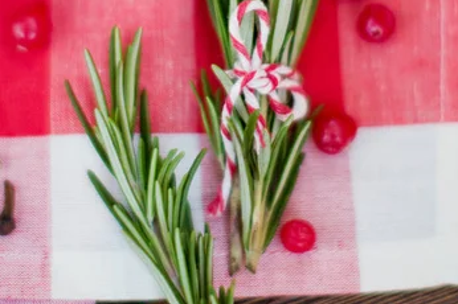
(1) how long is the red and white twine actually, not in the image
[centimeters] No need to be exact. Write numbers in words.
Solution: six centimetres
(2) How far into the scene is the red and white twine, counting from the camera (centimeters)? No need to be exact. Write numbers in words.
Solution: thirty-two centimetres
